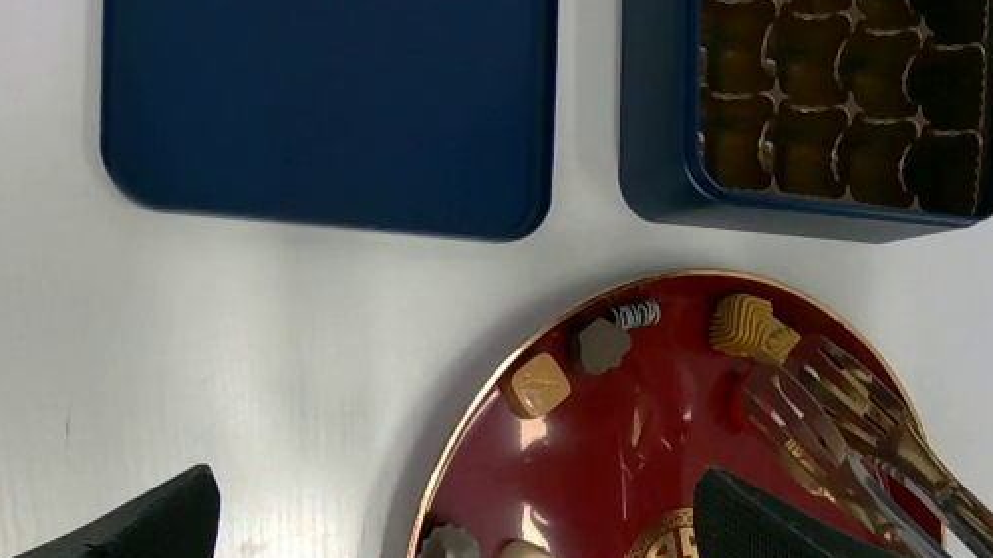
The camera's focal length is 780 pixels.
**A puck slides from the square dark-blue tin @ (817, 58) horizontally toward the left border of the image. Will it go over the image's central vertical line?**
yes

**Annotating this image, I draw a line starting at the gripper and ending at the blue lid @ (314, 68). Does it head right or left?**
left

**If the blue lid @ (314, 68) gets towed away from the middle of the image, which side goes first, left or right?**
left

